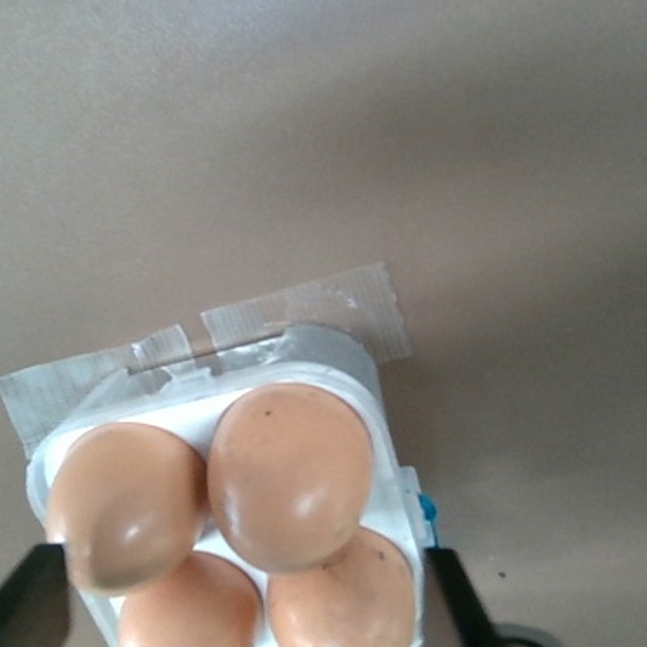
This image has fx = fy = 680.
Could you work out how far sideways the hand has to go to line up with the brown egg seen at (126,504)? 1 inch left
